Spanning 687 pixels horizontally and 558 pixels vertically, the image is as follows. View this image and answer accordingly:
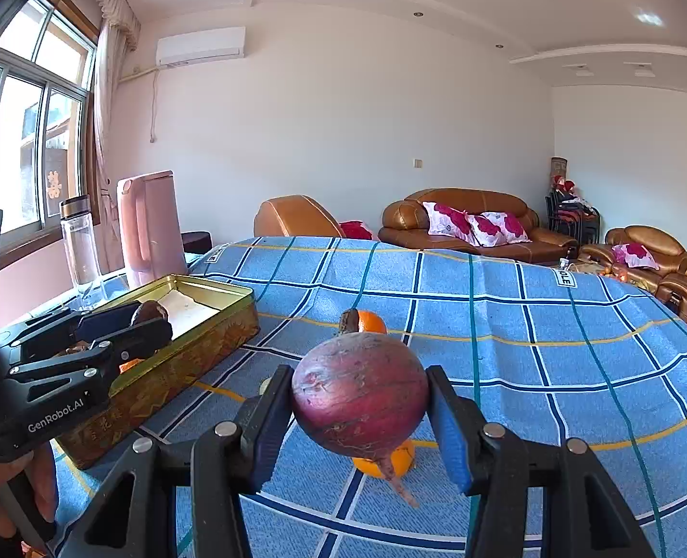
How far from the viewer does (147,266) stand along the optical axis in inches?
17.79

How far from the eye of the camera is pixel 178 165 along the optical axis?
2.126 meters

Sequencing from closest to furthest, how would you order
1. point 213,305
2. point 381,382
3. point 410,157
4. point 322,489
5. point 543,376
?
point 381,382, point 322,489, point 543,376, point 213,305, point 410,157

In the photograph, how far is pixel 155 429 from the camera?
0.617 feet

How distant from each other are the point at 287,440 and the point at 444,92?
344.6 centimetres

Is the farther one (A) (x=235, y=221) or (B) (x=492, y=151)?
(B) (x=492, y=151)

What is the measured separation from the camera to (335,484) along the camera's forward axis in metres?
0.155

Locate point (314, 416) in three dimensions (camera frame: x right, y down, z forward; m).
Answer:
(-0.010, 0.044, 0.088)

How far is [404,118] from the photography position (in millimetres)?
2605

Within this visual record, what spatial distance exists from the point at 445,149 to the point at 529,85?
203.2 cm

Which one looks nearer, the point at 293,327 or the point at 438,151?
the point at 293,327

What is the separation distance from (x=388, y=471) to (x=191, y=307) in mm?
390

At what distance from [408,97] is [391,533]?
319.6 cm

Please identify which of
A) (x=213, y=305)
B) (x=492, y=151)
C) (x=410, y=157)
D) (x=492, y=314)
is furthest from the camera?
(x=492, y=151)

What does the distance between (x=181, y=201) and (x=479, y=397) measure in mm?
2652

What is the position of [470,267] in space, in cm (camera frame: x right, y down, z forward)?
(18.5, -1.9, 40.3)

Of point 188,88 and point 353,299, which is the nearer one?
point 353,299

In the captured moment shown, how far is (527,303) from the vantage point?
1.119 ft

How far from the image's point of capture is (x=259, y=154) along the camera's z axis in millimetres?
2333

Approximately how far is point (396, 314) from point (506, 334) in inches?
5.62

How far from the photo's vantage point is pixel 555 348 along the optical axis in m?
0.268

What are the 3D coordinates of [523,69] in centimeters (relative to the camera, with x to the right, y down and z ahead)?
(243.8, -298.8, 275.7)

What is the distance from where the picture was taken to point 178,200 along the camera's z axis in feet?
7.295
